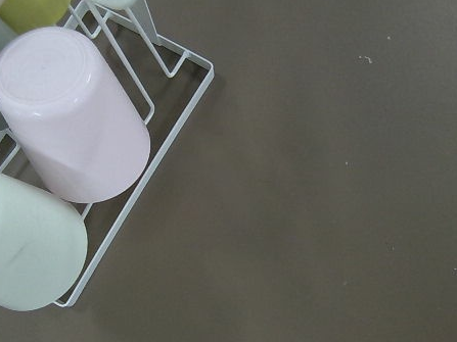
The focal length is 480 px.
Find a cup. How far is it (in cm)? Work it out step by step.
Location: (82, 133)
Opposite edges: (20, 36), (119, 193)
Apparent size = sqrt((119 - 20)^2 + (193 - 36)^2) = 186 px
True size ≈ 10.1 cm
Distance from the camera = focal length * true size / apparent size = 480 * 10.1 / 186 = 26.1 cm
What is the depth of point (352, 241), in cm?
37.0
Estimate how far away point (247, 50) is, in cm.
40.4
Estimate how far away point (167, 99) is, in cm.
39.9
